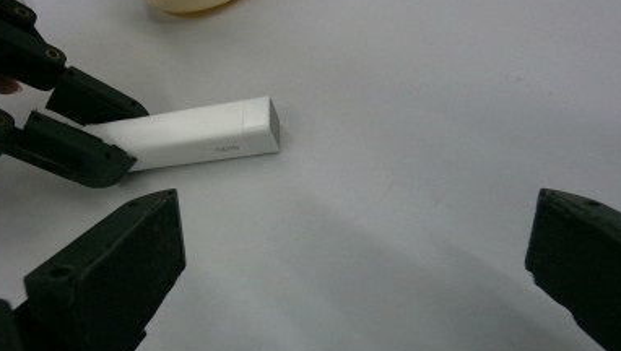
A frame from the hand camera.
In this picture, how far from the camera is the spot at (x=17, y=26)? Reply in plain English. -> Approximately 15.5 centimetres.
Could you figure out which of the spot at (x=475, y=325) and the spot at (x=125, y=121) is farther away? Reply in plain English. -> The spot at (x=125, y=121), I'd say.
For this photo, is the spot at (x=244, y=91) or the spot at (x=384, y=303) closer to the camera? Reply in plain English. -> It looks like the spot at (x=384, y=303) is nearer.
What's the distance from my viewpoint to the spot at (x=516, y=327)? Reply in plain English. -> I'd say 10.7 centimetres.
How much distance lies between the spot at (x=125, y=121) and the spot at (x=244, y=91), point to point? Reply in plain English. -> Roughly 5.9 centimetres in a straight line.
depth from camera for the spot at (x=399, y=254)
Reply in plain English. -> Around 12.7 centimetres.
